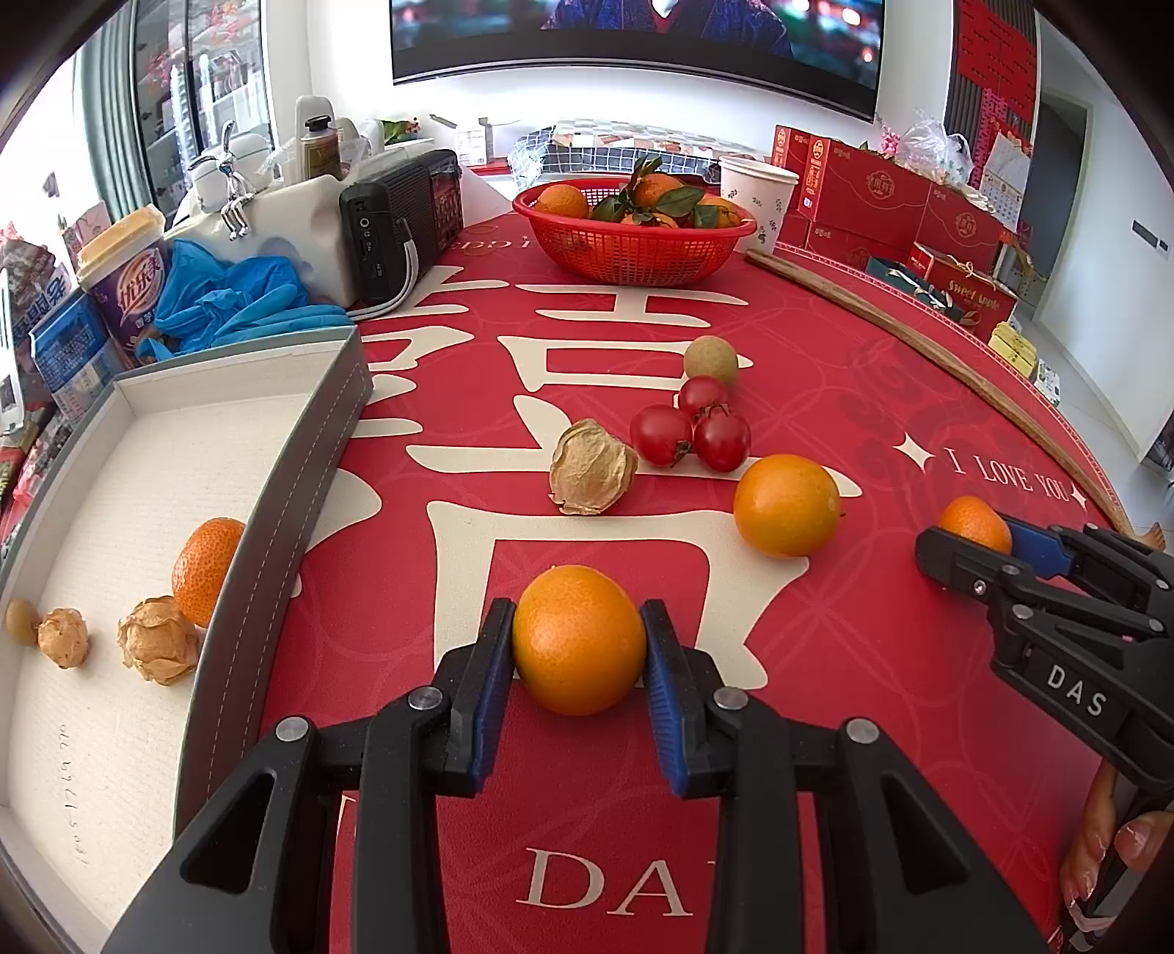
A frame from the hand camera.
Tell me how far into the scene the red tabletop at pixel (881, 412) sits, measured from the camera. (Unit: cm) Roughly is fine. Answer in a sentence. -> In this image, the depth of the red tabletop at pixel (881, 412) is roughly 20 centimeters.
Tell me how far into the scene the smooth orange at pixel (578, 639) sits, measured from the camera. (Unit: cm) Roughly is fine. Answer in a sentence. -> In this image, the depth of the smooth orange at pixel (578, 639) is roughly 9 centimeters.
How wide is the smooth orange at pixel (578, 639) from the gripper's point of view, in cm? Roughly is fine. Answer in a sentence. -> To fit around the smooth orange at pixel (578, 639), the fingers should spread 3 centimeters.
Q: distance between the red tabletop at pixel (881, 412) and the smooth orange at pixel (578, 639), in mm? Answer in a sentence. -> The straight-line distance between the red tabletop at pixel (881, 412) and the smooth orange at pixel (578, 639) is 209 millimeters.
